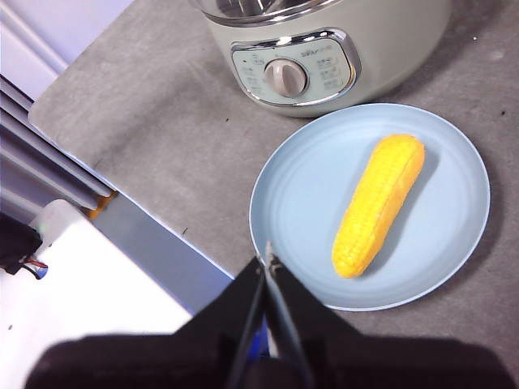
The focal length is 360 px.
Does the corn measure less than 0.081 meters from side to side?
Yes

I need the actual distance from the corn located at (x=395, y=164) to the plate located at (x=305, y=185), not the on-screen one. A rough figure will do.
0.09 meters

What distance is the plate from the camera at? A rough figure will do.
0.36 meters

Need the corn's length. A rough figure will do.
0.13 meters

